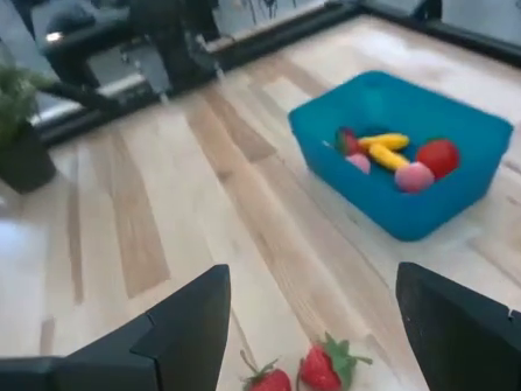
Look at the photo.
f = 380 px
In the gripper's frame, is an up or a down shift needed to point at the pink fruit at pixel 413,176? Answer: Down.
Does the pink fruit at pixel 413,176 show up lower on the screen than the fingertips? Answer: No.
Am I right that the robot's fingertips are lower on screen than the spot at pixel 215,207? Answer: Yes.
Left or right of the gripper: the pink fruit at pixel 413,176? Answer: Right.
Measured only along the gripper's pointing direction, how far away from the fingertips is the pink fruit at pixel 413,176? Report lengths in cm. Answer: 24.6cm.
